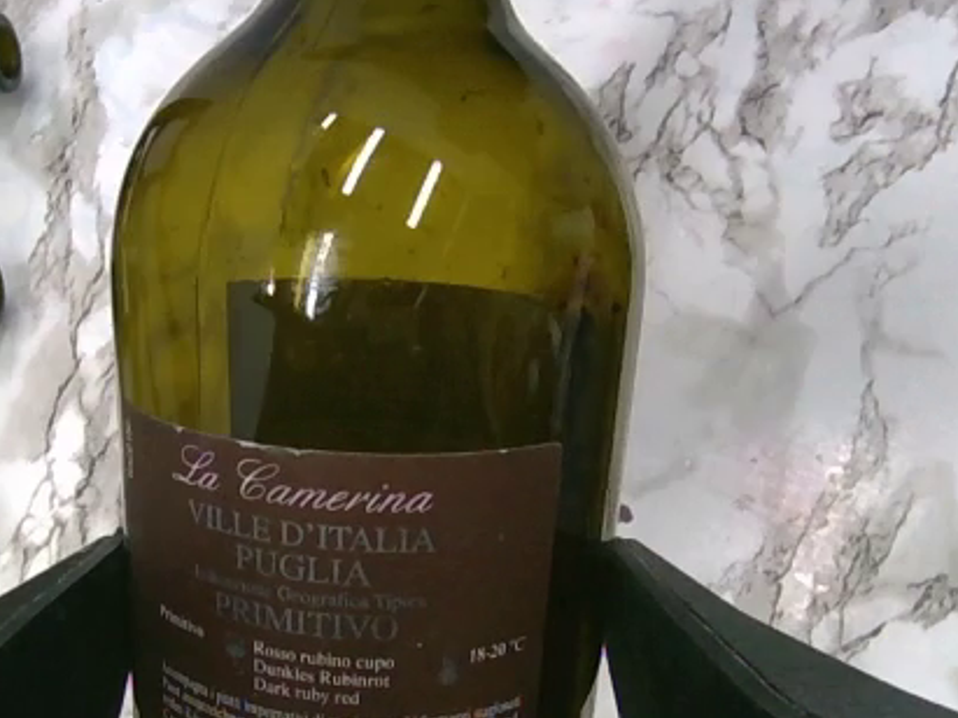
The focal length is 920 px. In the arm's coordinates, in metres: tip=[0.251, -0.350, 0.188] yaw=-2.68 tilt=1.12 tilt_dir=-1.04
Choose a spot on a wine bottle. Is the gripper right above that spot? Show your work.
Wine bottle: at (381, 234)
Where the gripper would land: (369, 560)
Error right in the image ≈ 0.010 m
Error up in the image ≈ 0.032 m
Image right, in the arm's axes = (cos(yaw), sin(yaw)) = (cos(-2.68), sin(-2.68)) = (-0.895, -0.445)
Image up, in the arm's axes = (-sin(yaw), cos(yaw)) = (0.445, -0.895)
Move = error right × image right + error up × image up = 0.010 × (-0.895, -0.445) + 0.032 × (0.445, -0.895) = (0.005, -0.033) m
Target = tip + move = (0.251, -0.350) + (0.005, -0.033) = (0.256, -0.383) m
Distance to move = √(0.005² + (-0.033)²) = 0.033 m
Lined up (within 0.02 m)? 0.033 ≥ 0.02, so no
